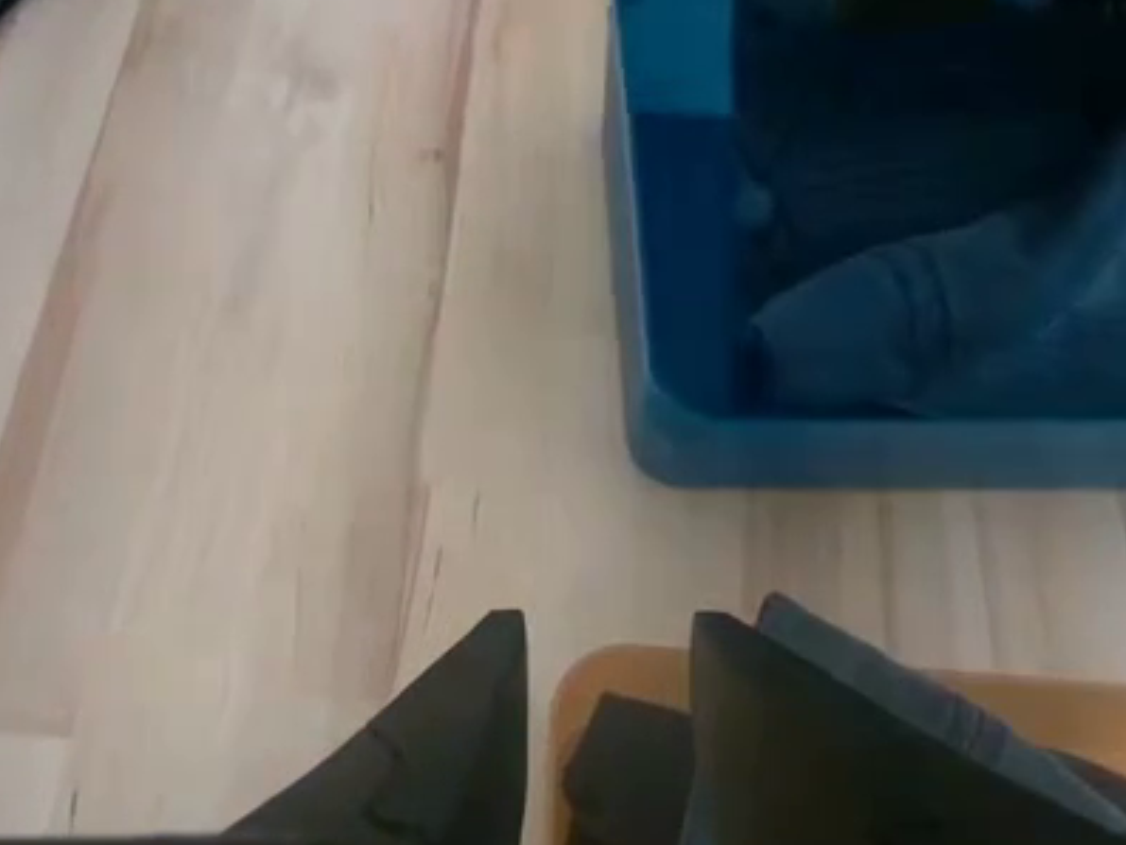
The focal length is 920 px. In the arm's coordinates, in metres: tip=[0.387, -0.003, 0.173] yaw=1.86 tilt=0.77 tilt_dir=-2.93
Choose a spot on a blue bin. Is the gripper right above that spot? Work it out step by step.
Blue bin: at (991, 443)
Going straight down, the gripper lands at: (515, 796)
Error right in the image ≈ 0.147 m
Error up in the image ≈ 0.103 m
Image right, in the arm's axes = (cos(yaw), sin(yaw)) = (cos(1.86), sin(1.86)) = (-0.285, 0.958)
Image up, in the arm's axes = (-sin(yaw), cos(yaw)) = (-0.958, -0.285)
Move = error right × image right + error up × image up = 0.147 × (-0.285, 0.958) + 0.103 × (-0.958, -0.285) = (-0.141, 0.111) m
Target = tip + move = (0.387, -0.003) + (-0.141, 0.111) = (0.246, 0.108) m
Distance to move = √((-0.141)² + 0.111²) = 0.179 m
Lined up (within 0.02 m)? 0.179 ≥ 0.02, so no
